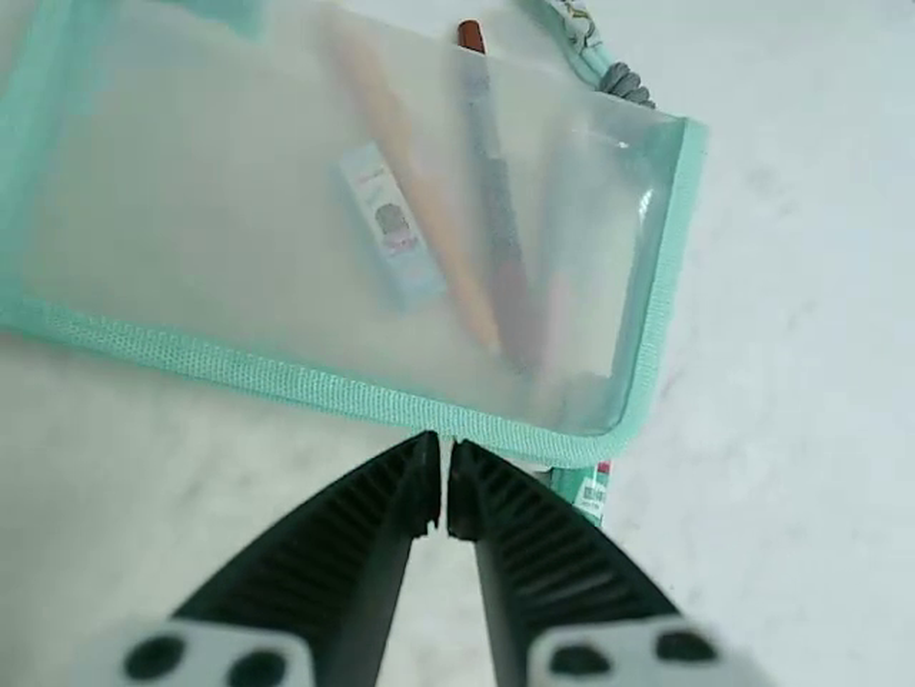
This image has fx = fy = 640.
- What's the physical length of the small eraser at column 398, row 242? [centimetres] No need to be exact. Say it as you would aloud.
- Six centimetres.
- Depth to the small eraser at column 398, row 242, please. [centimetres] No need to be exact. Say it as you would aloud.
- Twenty-three centimetres.
